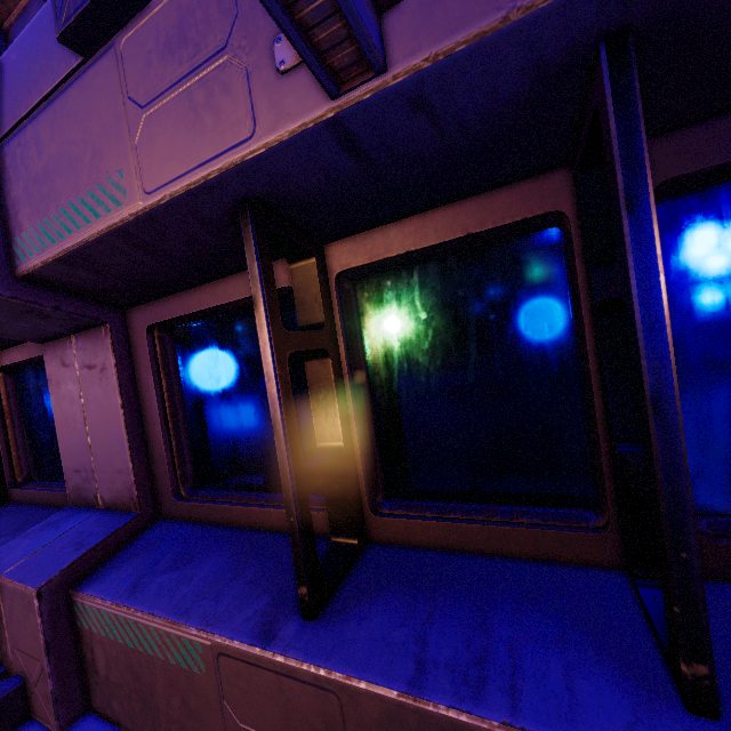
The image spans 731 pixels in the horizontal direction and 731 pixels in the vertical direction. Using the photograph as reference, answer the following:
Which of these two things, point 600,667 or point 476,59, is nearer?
point 476,59

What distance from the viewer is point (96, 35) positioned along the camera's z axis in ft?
4.50

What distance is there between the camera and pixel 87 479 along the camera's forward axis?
256 centimetres

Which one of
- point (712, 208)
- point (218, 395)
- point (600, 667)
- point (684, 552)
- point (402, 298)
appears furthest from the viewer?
point (218, 395)

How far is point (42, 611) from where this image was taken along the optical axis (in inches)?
72.8

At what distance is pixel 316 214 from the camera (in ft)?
4.75

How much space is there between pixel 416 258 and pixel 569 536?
122 centimetres

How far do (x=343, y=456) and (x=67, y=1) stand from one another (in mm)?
1984

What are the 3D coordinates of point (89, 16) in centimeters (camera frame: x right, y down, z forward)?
(-98, -124, 130)

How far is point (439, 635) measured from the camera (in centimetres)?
121

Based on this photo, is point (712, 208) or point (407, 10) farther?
point (712, 208)

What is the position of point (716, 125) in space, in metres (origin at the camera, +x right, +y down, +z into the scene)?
(1.01, -0.69, 1.05)

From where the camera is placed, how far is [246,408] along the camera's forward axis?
222 cm

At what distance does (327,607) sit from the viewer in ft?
4.69

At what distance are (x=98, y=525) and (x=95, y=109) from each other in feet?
7.44

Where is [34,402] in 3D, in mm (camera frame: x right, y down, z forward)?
(-3106, 349, 3434)

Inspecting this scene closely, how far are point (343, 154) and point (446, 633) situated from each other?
159cm

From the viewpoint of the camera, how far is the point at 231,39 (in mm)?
1137

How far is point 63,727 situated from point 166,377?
6.10ft

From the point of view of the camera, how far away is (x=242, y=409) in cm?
223

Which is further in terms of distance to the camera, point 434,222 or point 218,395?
point 218,395

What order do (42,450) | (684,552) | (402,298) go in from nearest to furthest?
1. (684,552)
2. (402,298)
3. (42,450)

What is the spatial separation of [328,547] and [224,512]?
29.7 inches
